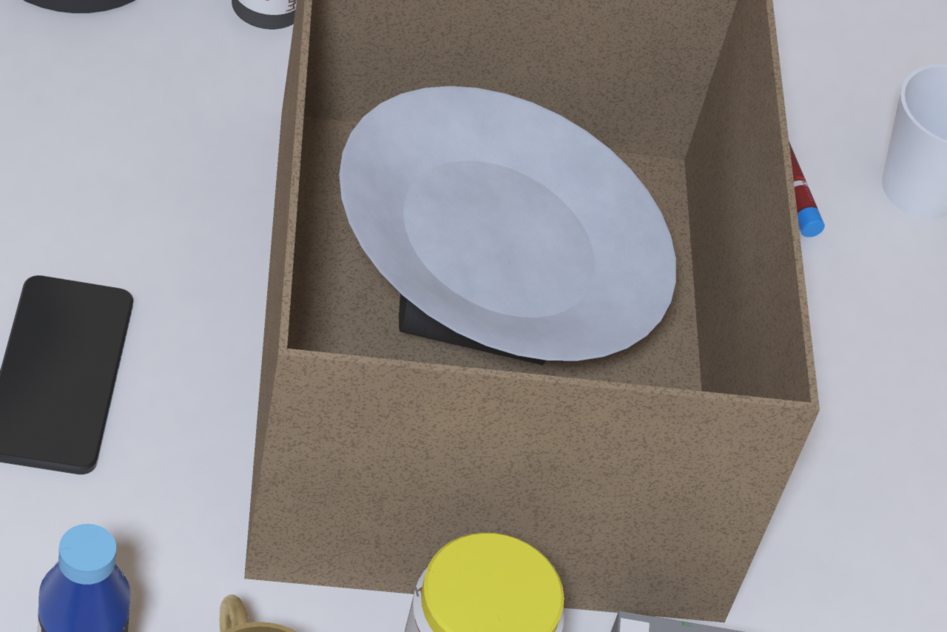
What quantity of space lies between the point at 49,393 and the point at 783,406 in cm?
47.8

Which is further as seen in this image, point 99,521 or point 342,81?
point 342,81

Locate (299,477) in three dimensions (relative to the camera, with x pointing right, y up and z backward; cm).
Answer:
(-10.0, -9.3, -134.0)

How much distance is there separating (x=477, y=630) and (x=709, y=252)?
1.392 feet

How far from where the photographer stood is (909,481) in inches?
61.09

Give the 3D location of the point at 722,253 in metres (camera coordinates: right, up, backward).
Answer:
(0.165, 0.042, -1.551)

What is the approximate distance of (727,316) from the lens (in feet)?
4.97

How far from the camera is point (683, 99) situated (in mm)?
1660

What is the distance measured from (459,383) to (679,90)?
0.46 meters

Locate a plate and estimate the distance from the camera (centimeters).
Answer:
(507,223), 151.2 centimeters

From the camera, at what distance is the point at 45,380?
1481mm

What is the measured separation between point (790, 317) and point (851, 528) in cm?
22.2

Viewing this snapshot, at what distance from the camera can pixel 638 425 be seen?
4.267ft

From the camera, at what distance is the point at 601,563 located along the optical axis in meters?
1.41

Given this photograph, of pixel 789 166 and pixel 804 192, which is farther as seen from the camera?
pixel 804 192

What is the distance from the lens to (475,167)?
5.039 feet

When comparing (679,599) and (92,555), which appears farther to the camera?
(679,599)

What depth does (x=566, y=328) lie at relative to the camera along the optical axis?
1.46m
